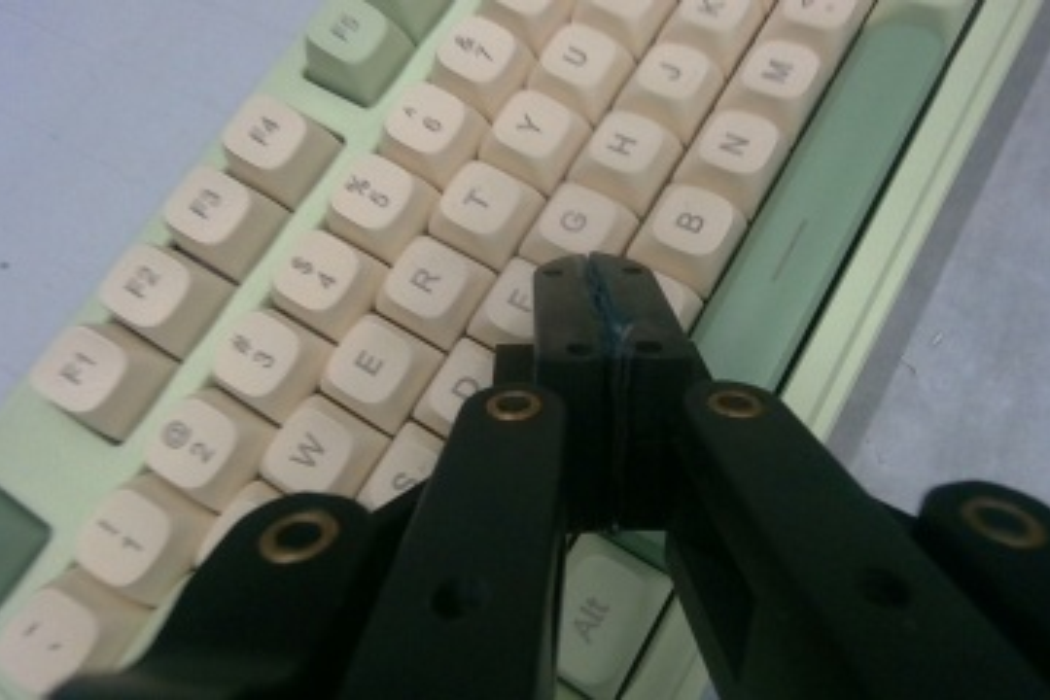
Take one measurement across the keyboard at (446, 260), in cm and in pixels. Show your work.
Real size ≈ 21.3 cm
Edge pixels: (2, 408), (1001, 76)
Size in pixels = √((1001 - 2)² + (408 - 76)²) = 1053 px
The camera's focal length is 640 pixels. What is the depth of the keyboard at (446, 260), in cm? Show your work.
Distance from the camera = focal length · real size / size in pixels = 640 · 21.3 / 1053 = 12.9 cm
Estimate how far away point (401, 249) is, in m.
0.12
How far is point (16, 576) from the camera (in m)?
0.11
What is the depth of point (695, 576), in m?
0.08
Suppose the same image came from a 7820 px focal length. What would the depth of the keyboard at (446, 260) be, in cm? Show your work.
Distance from the camera = focal length · real size / size in pixels = 7820 · 21.3 / 1053 = 158.2 cm
